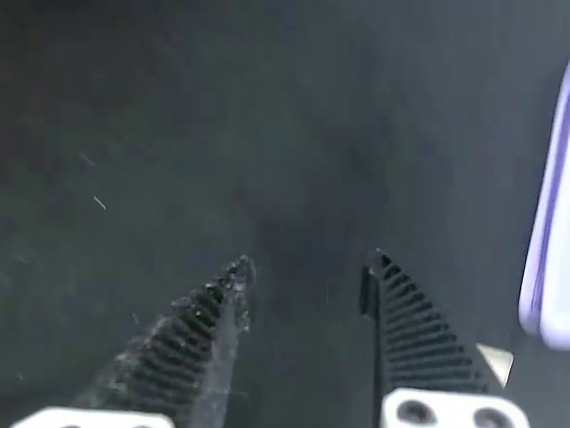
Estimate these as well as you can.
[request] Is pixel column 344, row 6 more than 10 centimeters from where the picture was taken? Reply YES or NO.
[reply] YES.
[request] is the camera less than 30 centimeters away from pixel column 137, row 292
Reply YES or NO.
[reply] YES.
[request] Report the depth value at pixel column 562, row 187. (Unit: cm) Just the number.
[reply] 29.4
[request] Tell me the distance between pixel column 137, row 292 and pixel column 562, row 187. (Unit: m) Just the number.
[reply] 0.271
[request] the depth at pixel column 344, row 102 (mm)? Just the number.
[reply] 237
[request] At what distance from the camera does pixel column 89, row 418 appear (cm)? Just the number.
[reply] 7.5
